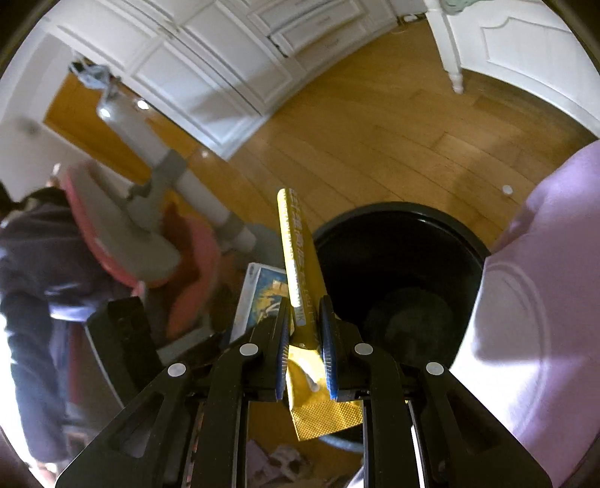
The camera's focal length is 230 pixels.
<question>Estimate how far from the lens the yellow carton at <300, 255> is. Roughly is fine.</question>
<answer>125 mm</answer>
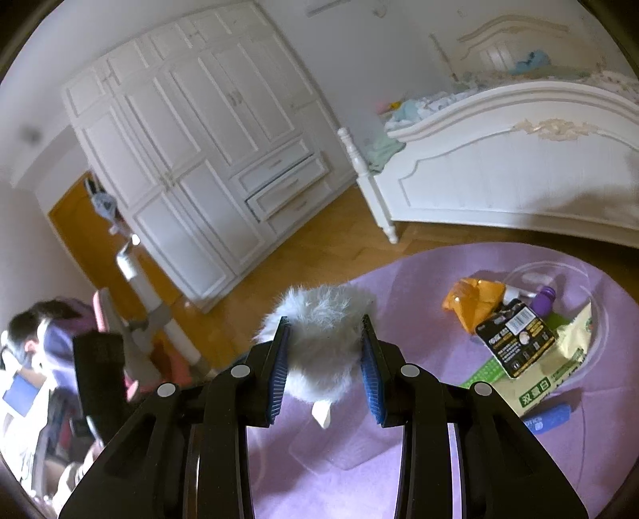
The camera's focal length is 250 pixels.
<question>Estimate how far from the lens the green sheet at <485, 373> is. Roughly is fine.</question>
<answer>188 mm</answer>
